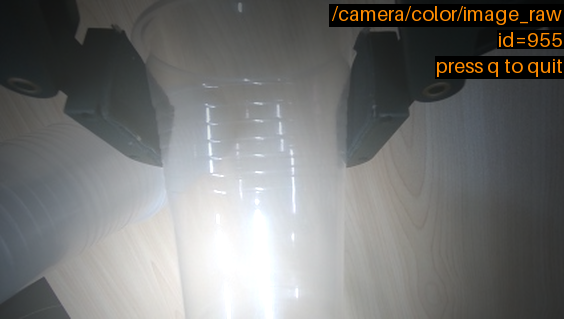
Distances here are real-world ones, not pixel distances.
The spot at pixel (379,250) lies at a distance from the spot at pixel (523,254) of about 0.10m.
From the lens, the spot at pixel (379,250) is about 0.24m away.
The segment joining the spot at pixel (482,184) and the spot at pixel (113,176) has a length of 0.23m.
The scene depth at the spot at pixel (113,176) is 0.13m.
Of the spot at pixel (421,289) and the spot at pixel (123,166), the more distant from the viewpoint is the spot at pixel (421,289).
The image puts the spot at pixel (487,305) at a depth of 0.23m.
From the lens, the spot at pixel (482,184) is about 0.20m away.
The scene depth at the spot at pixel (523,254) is 0.21m.
